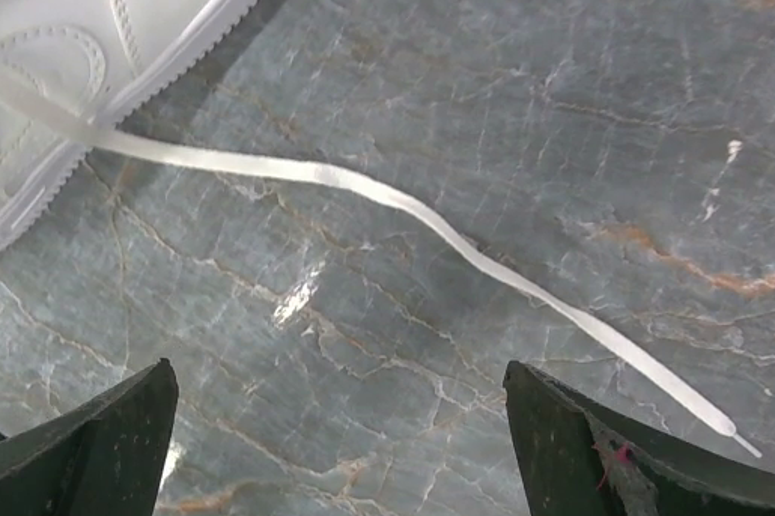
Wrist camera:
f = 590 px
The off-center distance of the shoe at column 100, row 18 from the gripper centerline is 7.2 centimeters left.
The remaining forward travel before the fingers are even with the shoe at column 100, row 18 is 10.0 centimeters.
